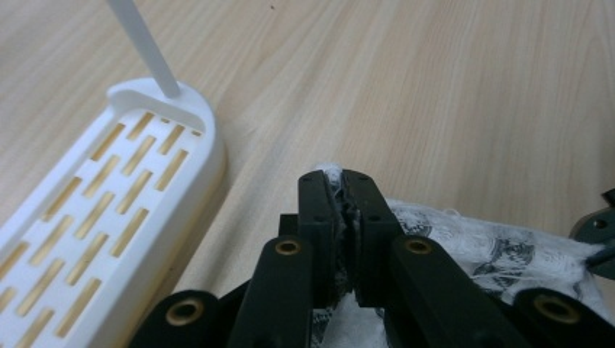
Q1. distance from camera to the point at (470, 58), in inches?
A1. 7.6 inches or so.

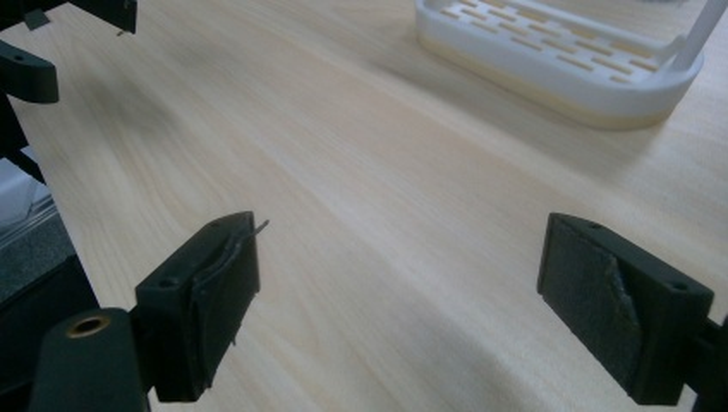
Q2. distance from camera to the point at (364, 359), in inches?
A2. 5.6 inches or so.

